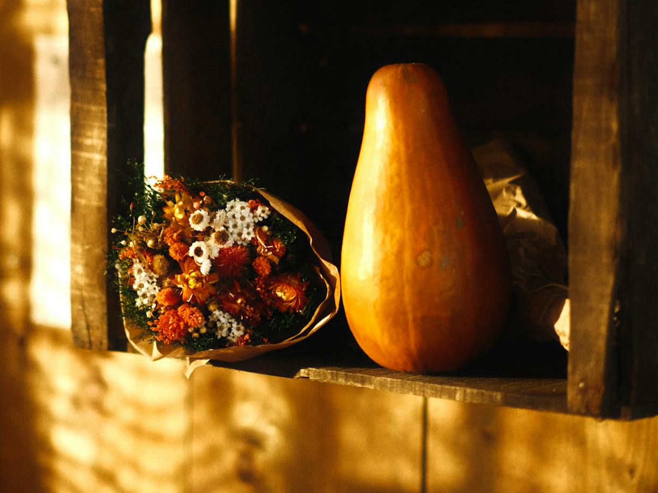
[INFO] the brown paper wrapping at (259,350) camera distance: 48 inches
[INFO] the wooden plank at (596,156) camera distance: 43 inches
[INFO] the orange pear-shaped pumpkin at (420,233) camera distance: 46 inches
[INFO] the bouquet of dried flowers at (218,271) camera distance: 48 inches
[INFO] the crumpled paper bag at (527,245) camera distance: 51 inches
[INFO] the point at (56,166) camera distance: 66 inches
